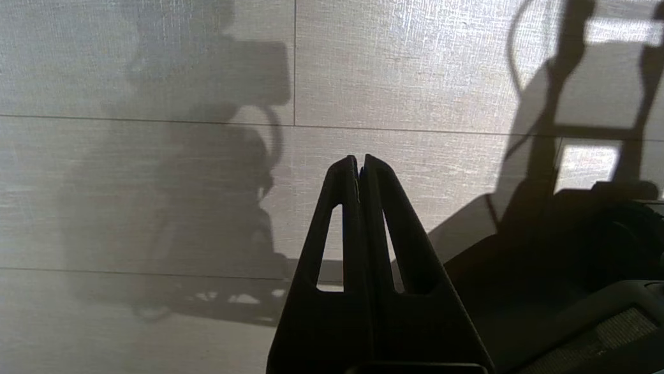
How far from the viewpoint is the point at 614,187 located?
459mm

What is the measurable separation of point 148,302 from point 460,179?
414mm

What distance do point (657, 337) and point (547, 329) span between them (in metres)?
0.072

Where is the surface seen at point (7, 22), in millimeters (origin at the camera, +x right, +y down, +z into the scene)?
(-309, -157, 385)

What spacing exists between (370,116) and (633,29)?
256 millimetres

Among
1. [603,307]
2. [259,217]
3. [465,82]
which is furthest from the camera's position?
[259,217]

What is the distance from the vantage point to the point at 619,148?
0.440 metres

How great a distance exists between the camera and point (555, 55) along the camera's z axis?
399 mm

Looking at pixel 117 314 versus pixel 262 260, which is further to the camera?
pixel 117 314

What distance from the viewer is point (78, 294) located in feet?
1.721

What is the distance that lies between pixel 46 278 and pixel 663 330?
2.049 ft

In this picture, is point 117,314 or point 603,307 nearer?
point 603,307

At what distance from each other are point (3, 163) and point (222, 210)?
0.810 feet

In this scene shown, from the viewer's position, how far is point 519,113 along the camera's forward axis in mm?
424

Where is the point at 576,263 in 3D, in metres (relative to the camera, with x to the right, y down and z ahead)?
(0.292, 0.091, 0.500)

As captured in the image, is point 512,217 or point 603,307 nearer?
point 603,307

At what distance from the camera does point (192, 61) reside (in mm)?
401

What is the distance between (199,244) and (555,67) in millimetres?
424

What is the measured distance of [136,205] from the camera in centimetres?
46.8

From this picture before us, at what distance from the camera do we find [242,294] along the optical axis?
20.50 inches

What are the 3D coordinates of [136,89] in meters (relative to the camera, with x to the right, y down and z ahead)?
(-0.197, -0.098, 0.412)

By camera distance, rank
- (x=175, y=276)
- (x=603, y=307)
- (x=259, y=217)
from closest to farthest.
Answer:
1. (x=603, y=307)
2. (x=259, y=217)
3. (x=175, y=276)

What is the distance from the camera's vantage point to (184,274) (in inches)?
19.99
